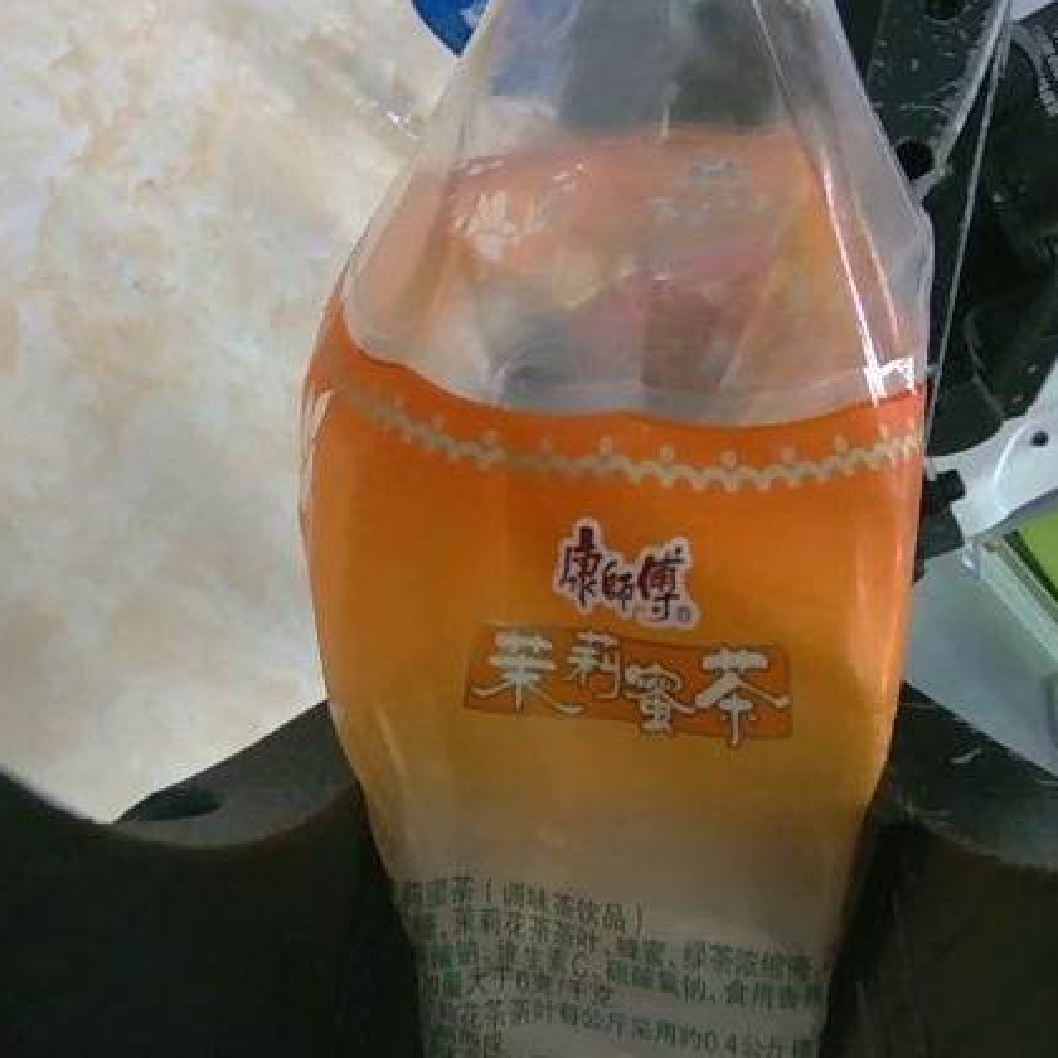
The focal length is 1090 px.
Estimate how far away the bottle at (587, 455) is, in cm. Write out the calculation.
Actual size ≈ 4.8 cm
Edges: (303, 443), (920, 471)
Size in the image = √((920 − 303)² + (471 − 443)²) = 618 px
Distance from the camera = focal length × actual size / size in the image = 1090 × 4.8 / 618 = 8.5 cm
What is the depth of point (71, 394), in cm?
36.7
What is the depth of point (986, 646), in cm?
83.7
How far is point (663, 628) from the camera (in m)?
0.078
